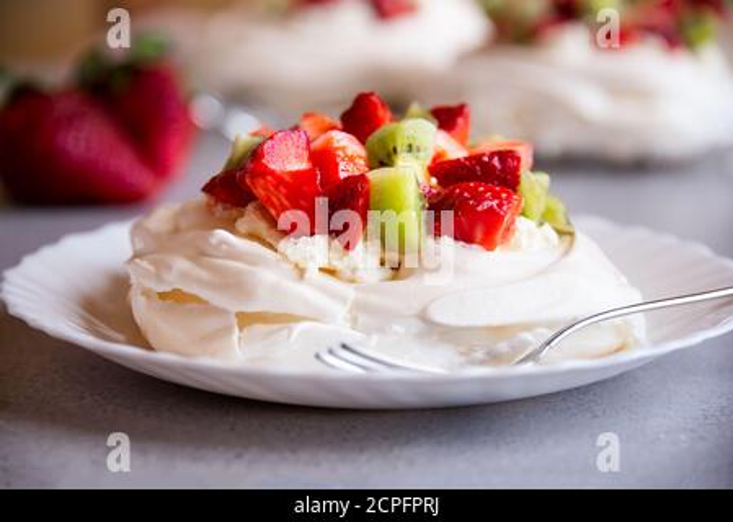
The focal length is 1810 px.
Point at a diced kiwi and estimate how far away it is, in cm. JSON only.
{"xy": [397, 209], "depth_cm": 39.6}
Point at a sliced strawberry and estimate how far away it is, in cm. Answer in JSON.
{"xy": [283, 175], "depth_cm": 40.5}
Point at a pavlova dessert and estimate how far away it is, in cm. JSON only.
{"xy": [373, 250], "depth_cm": 39.7}
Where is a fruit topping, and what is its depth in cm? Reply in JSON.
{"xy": [389, 178], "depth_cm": 39.8}
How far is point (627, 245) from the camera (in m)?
0.478
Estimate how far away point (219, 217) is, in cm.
42.5
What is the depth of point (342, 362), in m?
0.379
